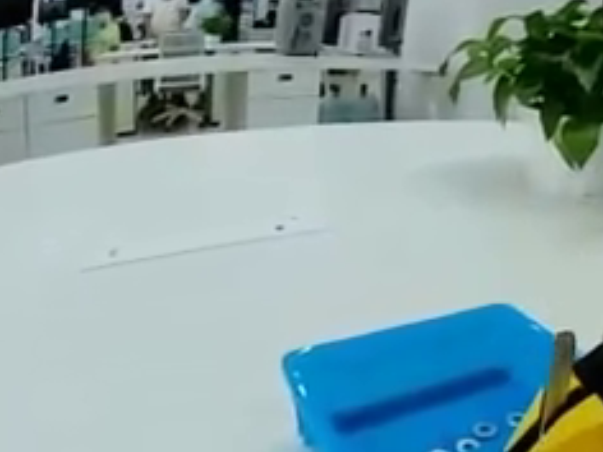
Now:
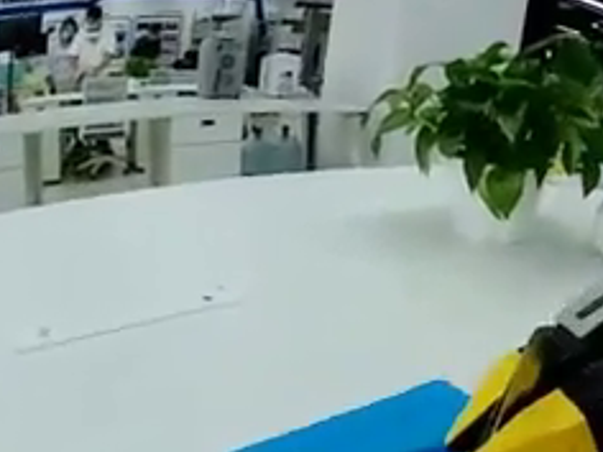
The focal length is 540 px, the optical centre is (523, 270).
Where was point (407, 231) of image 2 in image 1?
[481, 178]
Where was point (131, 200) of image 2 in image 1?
[205, 141]
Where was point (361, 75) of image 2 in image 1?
[441, 35]
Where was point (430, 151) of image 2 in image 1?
[508, 102]
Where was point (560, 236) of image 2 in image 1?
out of view
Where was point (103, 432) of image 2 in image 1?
[164, 341]
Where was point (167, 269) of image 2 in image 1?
[240, 201]
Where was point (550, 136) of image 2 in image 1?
out of view
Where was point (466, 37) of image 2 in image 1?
out of view
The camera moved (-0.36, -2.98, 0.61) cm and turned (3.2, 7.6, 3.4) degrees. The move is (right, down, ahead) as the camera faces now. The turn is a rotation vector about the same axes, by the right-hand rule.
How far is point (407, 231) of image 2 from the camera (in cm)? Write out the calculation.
Same point in image 1: (481, 178)
Lens distortion: small
With the camera's turn undone = (481, 178) rotated by (-3.2, -7.6, -3.4) degrees = (404, 212)
Parallax in y = 212 - 231 = -19 px
Pixels from centre = 212 - 270 = -58 px
Depth = (focal length * move down - pixels from centre * move ahead) / parallax = (540 * (-2.98) - (-58) * 0.61) / (-19) = (-1609.2 - (-35.38)) / (-19) = -1573.82 / (-19) = 82.8 cm
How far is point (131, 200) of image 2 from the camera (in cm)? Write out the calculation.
Same point in image 1: (205, 141)
Lens distortion: too large to triangulate
Estimated depth ~ 79.5 cm
